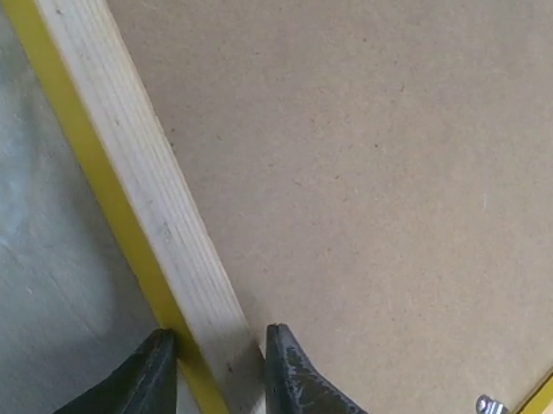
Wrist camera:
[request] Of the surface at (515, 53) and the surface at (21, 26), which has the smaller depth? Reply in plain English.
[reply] In this photo, of the surface at (515, 53) and the surface at (21, 26), the one closer to the camera is the surface at (21, 26).
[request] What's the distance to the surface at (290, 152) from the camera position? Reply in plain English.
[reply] The range from the camera to the surface at (290, 152) is 16.9 centimetres.
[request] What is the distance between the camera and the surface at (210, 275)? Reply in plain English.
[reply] The z-distance from the camera to the surface at (210, 275) is 14.2 centimetres.
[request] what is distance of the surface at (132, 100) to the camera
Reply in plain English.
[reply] The distance from the camera to the surface at (132, 100) is 13.0 centimetres.
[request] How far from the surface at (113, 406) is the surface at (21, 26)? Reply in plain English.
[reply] The segment joining the surface at (21, 26) and the surface at (113, 406) has a length of 8.6 centimetres.
